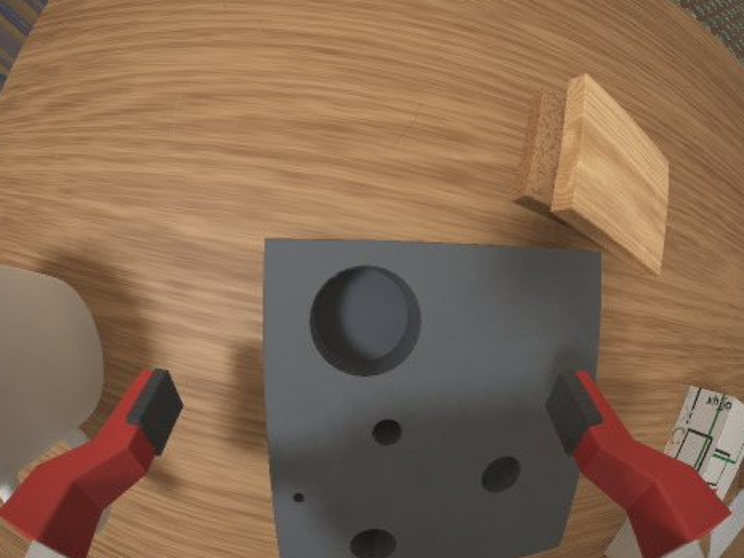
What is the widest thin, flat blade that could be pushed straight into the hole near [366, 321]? Roughly 3.6 cm
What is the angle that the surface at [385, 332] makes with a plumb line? Roughly 90°
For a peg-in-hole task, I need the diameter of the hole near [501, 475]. Roughly 1.7 cm
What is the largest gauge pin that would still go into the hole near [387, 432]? Roughly 1.0 cm
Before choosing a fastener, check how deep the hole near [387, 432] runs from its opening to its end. Roughly 1.8 cm
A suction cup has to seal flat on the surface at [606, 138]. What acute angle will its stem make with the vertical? Roughly 14°
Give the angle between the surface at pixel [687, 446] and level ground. Roughly 90°
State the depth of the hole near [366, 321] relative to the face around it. Roughly 2.3 cm
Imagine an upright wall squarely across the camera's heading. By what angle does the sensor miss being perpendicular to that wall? Roughly 5°
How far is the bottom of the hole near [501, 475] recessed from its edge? Roughly 1.1 cm
